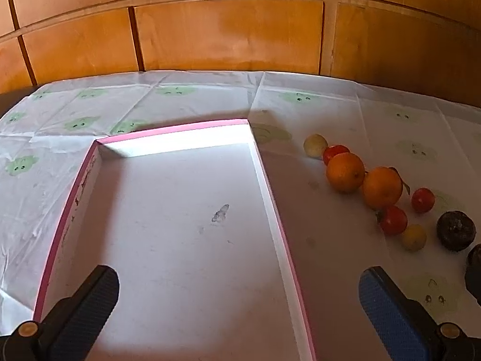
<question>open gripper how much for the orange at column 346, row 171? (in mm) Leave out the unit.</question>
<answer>39</answer>
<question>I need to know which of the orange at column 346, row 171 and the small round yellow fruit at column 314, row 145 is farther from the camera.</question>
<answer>small round yellow fruit</answer>
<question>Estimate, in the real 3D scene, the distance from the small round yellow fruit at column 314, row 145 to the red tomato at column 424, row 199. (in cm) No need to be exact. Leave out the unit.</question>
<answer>13</answer>
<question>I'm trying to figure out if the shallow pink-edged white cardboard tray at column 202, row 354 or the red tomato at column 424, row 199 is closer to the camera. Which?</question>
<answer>shallow pink-edged white cardboard tray</answer>
